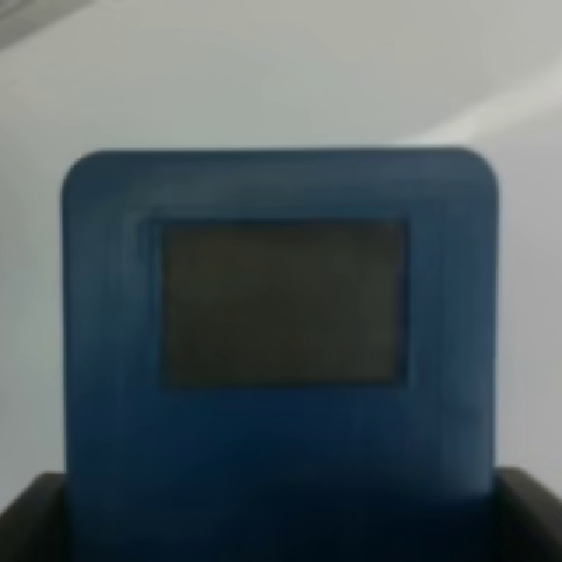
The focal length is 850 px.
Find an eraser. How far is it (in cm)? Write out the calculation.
Pixel: (277, 350)
Opposite edges: (66, 410), (492, 410)
Size in the image = 492 - 66 = 426 px
Actual size ~ 5.1 cm
Distance from the camera = focal length * actual size / size in the image = 850 * 5.1 / 426 = 10.2 cm
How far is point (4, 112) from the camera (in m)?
0.313
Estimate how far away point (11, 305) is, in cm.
30.8
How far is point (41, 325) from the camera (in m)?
0.306
